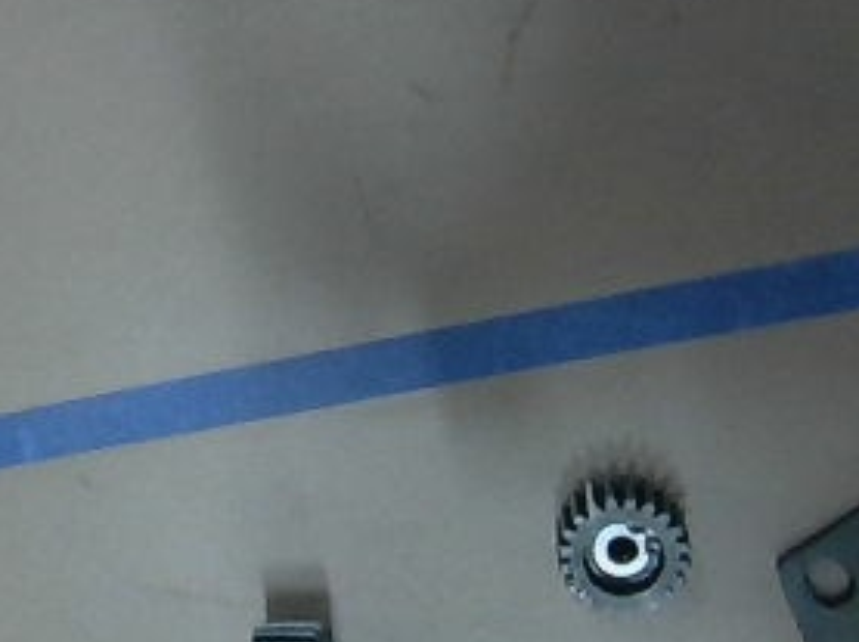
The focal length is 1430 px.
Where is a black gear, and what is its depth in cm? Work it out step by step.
Pixel: (624, 538)
Edges: (623, 472), (623, 606)
Size in the image = 606 - 472 = 134 px
Actual size ~ 2.4 cm
Depth = focal length * actual size / size in the image = 1430 * 2.4 / 134 = 25.6 cm
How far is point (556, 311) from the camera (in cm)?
25.0
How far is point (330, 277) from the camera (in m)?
0.256
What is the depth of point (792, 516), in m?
0.251
